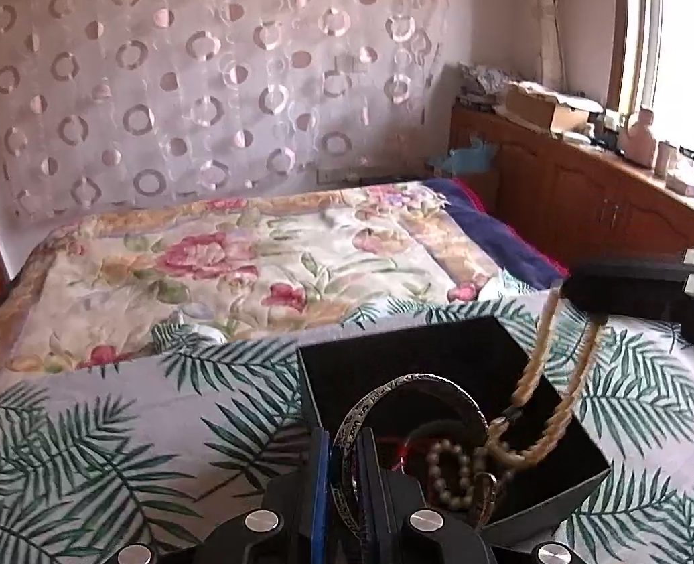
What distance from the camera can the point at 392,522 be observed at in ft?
0.25

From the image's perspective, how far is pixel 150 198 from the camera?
6.007 ft

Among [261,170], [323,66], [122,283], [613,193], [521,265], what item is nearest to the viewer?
[122,283]

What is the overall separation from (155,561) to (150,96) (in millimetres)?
1984

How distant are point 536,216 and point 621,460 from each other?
1.61m

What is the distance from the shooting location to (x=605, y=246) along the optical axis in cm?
130.9

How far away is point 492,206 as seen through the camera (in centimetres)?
186.2

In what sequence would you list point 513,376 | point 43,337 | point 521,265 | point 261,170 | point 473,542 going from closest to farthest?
point 473,542 → point 513,376 → point 43,337 → point 521,265 → point 261,170

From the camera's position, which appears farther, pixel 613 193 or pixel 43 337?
pixel 613 193

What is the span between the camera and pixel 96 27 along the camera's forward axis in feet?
4.35

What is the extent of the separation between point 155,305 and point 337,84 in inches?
58.75

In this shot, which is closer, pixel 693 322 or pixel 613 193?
pixel 693 322

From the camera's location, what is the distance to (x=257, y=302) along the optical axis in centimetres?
83.0

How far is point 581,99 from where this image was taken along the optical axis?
1.49 meters

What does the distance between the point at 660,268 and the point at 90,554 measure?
28.8cm

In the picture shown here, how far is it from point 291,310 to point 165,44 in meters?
1.51

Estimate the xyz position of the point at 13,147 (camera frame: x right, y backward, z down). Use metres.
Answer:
(-1.576, -1.415, -0.719)

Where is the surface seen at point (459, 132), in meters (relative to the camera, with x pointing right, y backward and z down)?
(0.596, -2.066, -0.815)

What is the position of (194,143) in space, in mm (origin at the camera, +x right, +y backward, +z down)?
(-710, -1786, -673)

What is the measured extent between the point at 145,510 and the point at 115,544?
0.03m

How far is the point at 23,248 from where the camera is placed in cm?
164.9

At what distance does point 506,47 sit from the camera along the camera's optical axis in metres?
1.94

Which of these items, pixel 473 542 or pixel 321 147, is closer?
pixel 473 542
